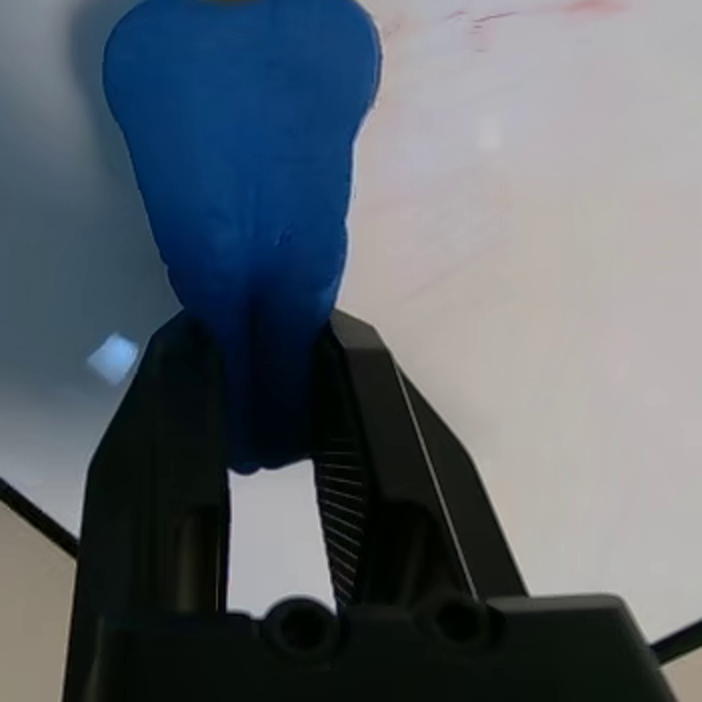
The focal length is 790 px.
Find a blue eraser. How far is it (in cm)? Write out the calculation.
Pixel: (241, 101)
Edge pixels: (236, 4), (274, 466)
Apparent size = sqrt((274 - 236)**2 + (466 - 4)**2) = 464 px
Actual size ~ 7.2 cm
Distance from the camera = focal length * actual size / apparent size = 790 * 7.2 / 464 = 12.3 cm
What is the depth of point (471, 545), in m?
0.083
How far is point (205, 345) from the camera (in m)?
0.113
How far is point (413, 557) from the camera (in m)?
0.089
